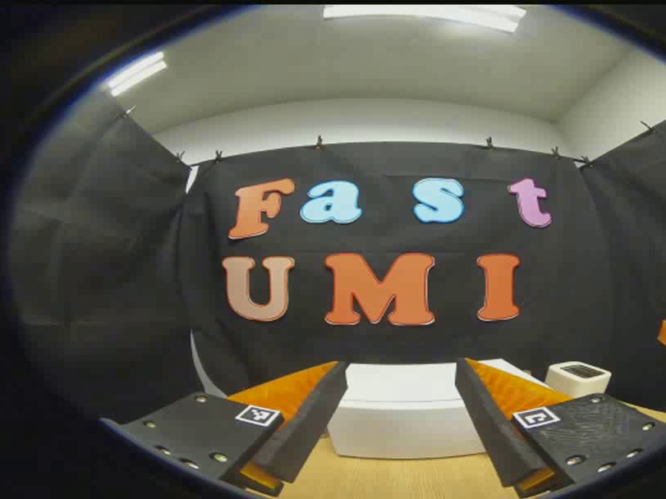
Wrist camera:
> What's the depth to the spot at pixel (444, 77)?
145.4 cm.
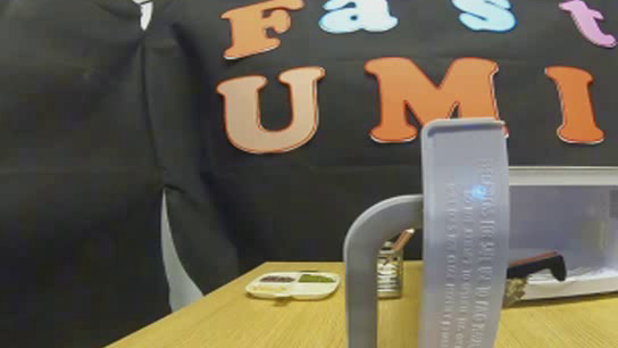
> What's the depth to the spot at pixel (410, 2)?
104.2 cm.
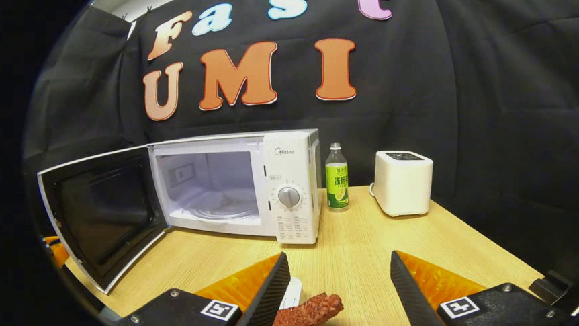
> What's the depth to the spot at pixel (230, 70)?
77.6 cm.
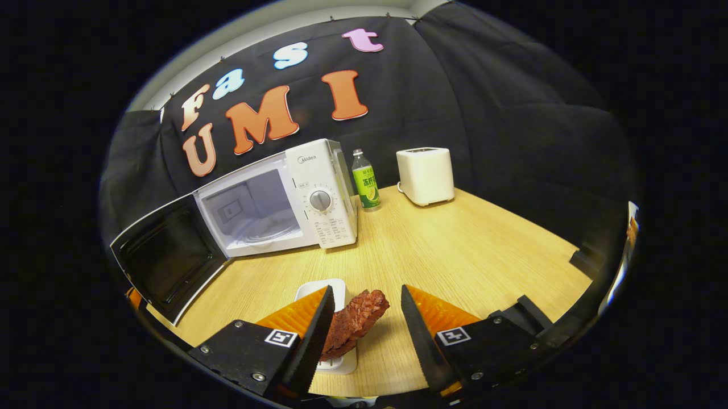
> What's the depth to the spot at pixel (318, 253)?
38.1 cm.
